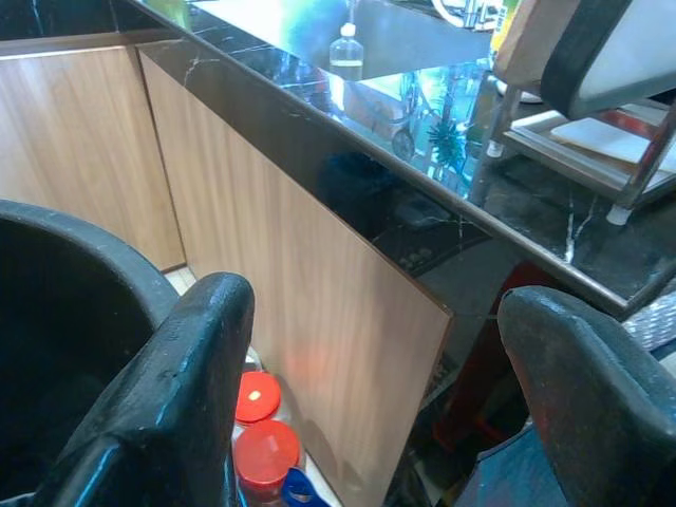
How far off is the surface at <131, 271> from the wooden cabinet seen at <285, 285>? 535 mm
Depth to the wooden cabinet seen at <285, 285>, please. 715 mm
What's the length of the vector from the surface at <199, 137> to the surface at <534, 166>? 696 mm
hey which is further back, the surface at <199, 137> or the surface at <335, 385> the surface at <199, 137>
Guess how far the surface at <35, 235> is from the lens. 203 mm
Which of these is closer to the viewer: the surface at <13, 113> or the surface at <131, 271>? the surface at <131, 271>
How far off is the surface at <534, 166> from whoever took this picture? 339 mm
What's the depth of the surface at <490, 221> in this frame? 287 mm
